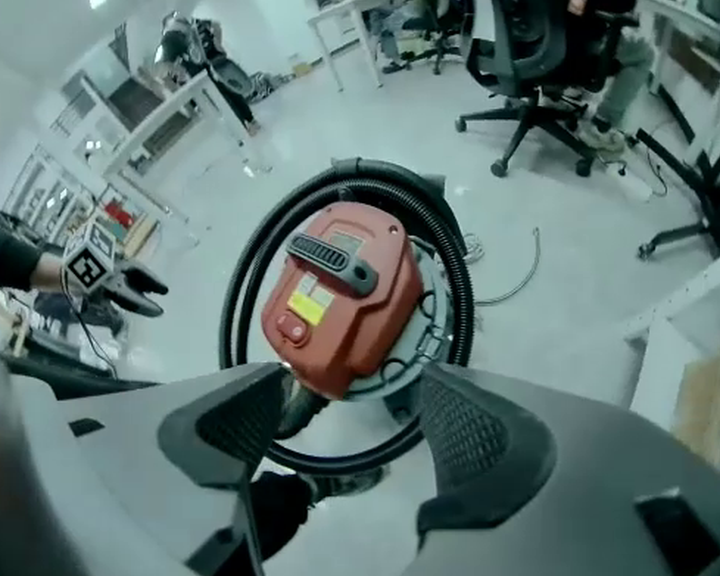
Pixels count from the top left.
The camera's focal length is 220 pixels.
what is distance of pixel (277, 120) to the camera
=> 6.3 ft.
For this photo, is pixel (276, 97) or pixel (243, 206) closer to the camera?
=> Pixel (243, 206).
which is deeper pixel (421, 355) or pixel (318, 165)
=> Pixel (318, 165).
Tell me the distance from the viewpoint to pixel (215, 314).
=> 3.3 ft.
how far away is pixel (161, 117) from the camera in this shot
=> 2.4 ft.
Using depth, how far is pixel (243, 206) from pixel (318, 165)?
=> 1.9 ft.
